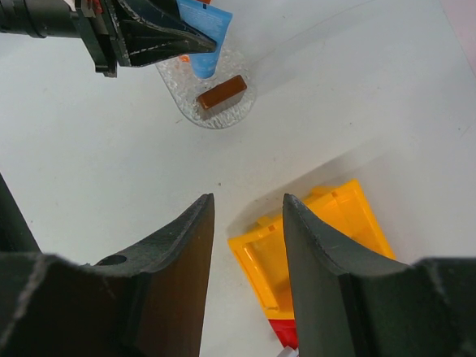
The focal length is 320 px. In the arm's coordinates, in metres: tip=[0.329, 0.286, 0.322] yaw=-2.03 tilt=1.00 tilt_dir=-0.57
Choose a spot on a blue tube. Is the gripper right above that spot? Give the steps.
Blue tube: at (204, 17)
Spot straight below the gripper: (215, 196)
Error right in the image ~ -0.019 m
Error up in the image ~ 0.143 m
Image right, in the arm's axes = (cos(yaw), sin(yaw)) = (cos(-2.03), sin(-2.03)) = (-0.443, -0.896)
Image up, in the arm's axes = (-sin(yaw), cos(yaw)) = (0.896, -0.443)
Move = error right * image right + error up * image up = -0.019 * (-0.443, -0.896) + 0.143 * (0.896, -0.443) = (0.137, -0.046) m
Target = tip + move = (0.329, 0.286) + (0.137, -0.046) = (0.466, 0.240) m
Distance to move = sqrt(0.137**2 + (-0.046)**2) = 0.145 m
Lined up (within 0.02 m)? 0.145 >= 0.02, so no
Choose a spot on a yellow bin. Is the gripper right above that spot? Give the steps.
Yellow bin: at (341, 206)
Spot straight below the gripper: (215, 196)
Error right in the image ~ 0.174 m
Error up in the image ~ -0.016 m
Image right, in the arm's axes = (cos(yaw), sin(yaw)) = (cos(-2.03), sin(-2.03)) = (-0.443, -0.896)
Image up, in the arm's axes = (-sin(yaw), cos(yaw)) = (0.896, -0.443)
Move = error right * image right + error up * image up = 0.174 * (-0.443, -0.896) + (-0.016) * (0.896, -0.443) = (-0.091, -0.149) m
Target = tip + move = (0.329, 0.286) + (-0.091, -0.149) = (0.238, 0.137) m
Distance to move = sqrt((-0.091)**2 + (-0.149)**2) = 0.175 m
Lined up (within 0.02 m)? 0.175 >= 0.02, so no
